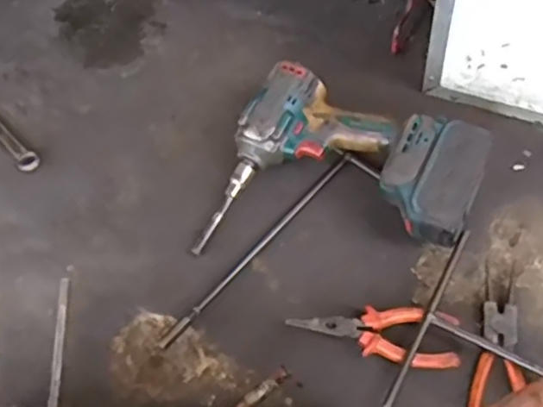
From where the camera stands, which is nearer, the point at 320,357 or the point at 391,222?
the point at 320,357

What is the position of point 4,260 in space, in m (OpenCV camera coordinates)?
(-0.290, 0.062, 0.695)

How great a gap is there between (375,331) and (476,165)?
0.599 ft

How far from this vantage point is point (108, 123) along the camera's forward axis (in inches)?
30.81

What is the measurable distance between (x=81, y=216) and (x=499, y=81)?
1.591ft

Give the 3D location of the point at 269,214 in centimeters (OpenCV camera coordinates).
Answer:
(-0.2, 1.2, 68.2)

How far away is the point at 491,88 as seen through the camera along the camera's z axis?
702 millimetres

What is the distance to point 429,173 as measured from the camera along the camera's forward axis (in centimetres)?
60.2

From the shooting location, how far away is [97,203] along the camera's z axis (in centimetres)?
72.2

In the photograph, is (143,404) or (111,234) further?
(111,234)

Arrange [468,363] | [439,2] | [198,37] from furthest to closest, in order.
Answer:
[198,37], [439,2], [468,363]

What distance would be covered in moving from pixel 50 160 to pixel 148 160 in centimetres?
11.9

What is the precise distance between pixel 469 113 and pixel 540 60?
11.6cm

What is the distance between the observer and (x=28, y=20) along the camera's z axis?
899 millimetres

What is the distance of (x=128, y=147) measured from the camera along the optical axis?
0.761 meters

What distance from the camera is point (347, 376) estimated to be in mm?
592

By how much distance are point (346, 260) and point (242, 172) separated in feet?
0.479

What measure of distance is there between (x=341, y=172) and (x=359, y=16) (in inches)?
9.11

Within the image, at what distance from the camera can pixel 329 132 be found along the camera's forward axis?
0.673 metres

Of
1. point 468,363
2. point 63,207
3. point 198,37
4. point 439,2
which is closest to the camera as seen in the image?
point 468,363

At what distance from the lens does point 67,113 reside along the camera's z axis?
795mm

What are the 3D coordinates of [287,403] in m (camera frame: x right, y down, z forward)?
(0.014, 0.184, 0.587)

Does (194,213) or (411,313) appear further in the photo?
(194,213)
